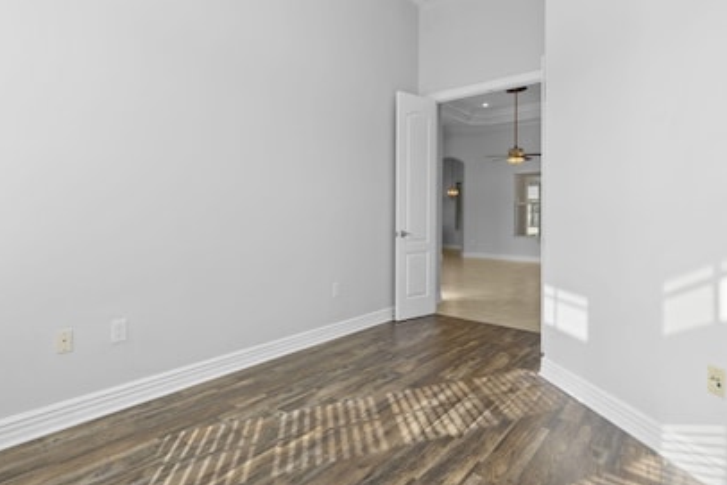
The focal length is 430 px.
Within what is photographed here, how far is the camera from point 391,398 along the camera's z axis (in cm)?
261

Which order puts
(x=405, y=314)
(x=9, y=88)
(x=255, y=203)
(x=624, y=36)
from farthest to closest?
(x=405, y=314)
(x=255, y=203)
(x=624, y=36)
(x=9, y=88)

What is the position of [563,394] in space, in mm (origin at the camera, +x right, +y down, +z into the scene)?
(1130, 870, 2793)

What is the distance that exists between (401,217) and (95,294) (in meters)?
2.90

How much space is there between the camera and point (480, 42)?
4285mm

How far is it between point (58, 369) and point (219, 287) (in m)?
1.00

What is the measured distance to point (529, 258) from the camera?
422 inches

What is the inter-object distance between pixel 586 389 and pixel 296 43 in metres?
3.01

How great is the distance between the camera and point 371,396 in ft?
8.63

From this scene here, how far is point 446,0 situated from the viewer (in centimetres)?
444

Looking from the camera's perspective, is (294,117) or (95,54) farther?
(294,117)

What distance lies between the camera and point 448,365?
10.5ft

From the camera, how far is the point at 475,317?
4.70 meters

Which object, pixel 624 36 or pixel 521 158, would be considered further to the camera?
pixel 521 158

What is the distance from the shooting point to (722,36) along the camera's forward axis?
6.04ft

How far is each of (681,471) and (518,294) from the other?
4204 millimetres

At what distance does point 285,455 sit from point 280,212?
1.72 meters

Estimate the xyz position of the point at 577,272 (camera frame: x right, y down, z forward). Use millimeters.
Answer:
(1235, 160, 2781)

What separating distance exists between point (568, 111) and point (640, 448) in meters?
1.83

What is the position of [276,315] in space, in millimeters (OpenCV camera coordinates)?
(-677, 534, 3195)

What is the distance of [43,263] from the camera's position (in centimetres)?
187

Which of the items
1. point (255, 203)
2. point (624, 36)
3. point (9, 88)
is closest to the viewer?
point (9, 88)

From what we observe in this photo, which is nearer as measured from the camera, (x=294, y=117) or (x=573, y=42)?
(x=573, y=42)
